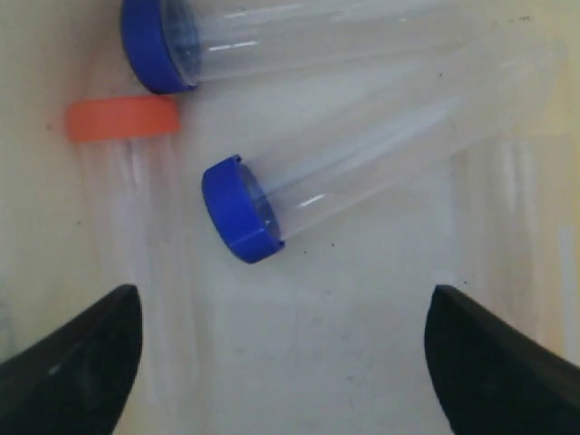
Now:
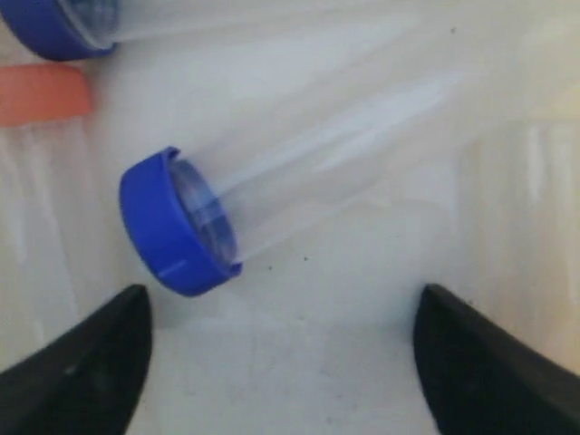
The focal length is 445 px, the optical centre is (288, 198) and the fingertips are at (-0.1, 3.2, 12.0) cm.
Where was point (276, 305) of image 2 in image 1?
[310, 281]
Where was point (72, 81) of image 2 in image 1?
[166, 108]
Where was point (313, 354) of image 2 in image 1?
[338, 323]
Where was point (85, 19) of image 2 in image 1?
[183, 64]
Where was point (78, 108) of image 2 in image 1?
[170, 128]
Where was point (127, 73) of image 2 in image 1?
[205, 105]
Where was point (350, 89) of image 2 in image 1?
[364, 114]
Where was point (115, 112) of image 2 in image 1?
[196, 133]
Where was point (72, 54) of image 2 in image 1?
[171, 89]
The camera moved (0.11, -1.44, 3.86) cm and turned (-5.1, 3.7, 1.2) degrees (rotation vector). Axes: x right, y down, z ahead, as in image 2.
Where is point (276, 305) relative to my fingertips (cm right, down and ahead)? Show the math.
Match in image 1: (310, 281)
Lens distortion: small
Without the rotation = (310, 281) rotated by (5.1, -3.7, -1.2) degrees = (282, 240)
Parallax in y = 240 − 305 = -65 px
Pixels from centre = 240 − 198 = 42 px
Depth = (focal length × move down − pixels from centre × move ahead) ÷ parallax = (445 × (-1.44) − 42 × 3.86) ÷ (-65) = (-640.8 − 162.12) ÷ (-65) = -802.92 ÷ (-65) = 12.4 cm
Right of the camera = (x − centre x) × depth ÷ focal length = (276 − 288) × 12.4 ÷ 445 = -0.3 cm
Down from the camera = (y − centre y) × depth ÷ focal length = (305 − 198) × 12.4 ÷ 445 = 3.0 cm
Offset = (right, down, depth) − fingertips = (-0.3, 3.0, 12.4) − (-0.1, 3.2, 12.0) = (-0.2, -0.2, 0.4) cm
Between the fingers? yes
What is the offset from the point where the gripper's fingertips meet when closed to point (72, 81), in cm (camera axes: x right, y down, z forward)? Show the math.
Match in image 1: (166, 108)
Lens distortion: small
Without the rotation = (166, 108) rotated by (5.1, -3.7, -1.2) degrees = (129, 67)
Parallax in x = 129 − 72 = 57 px
Pixels from centre = 129 − 288 = -159 px
Depth = (focal length × move right − pixels from centre × move ahead) ÷ parallax = (445 × 0.11 − (-159) × 3.86) ÷ 57 = (48.95 − (-613.74)) ÷ 57 = 662.69 ÷ 57 = 11.6 cm
Right of the camera = (x − centre x) × depth ÷ focal length = (72 − 288) × 11.6 ÷ 445 = -5.6 cm
Down from the camera = (y − centre y) × depth ÷ focal length = (81 − 198) × 11.6 ÷ 445 = -3.0 cm
Offset = (right, down, depth) − fingertips = (-5.6, -3.0, 11.6) − (-0.1, 3.2, 12.0) = (-5.5, -6.2, -0.4) cm
Between the fingers? no
